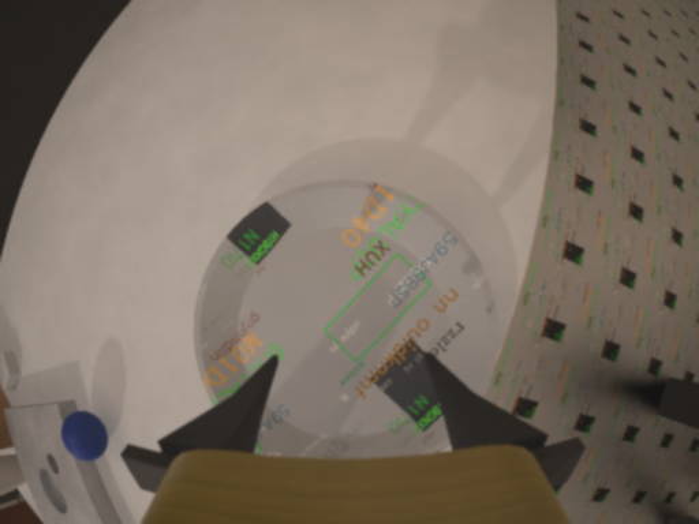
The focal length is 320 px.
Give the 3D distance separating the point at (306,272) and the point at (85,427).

8.4 inches

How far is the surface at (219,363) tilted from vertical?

56 degrees

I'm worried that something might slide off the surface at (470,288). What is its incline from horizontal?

34 degrees

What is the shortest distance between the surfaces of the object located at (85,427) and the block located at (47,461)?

0.5 inches

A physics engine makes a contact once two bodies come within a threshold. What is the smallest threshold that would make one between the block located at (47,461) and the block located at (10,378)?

0.8 inches

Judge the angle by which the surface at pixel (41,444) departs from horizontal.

0 degrees

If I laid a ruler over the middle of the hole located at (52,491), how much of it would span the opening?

2.1 inches

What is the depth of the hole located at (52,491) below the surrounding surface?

0.4 inches

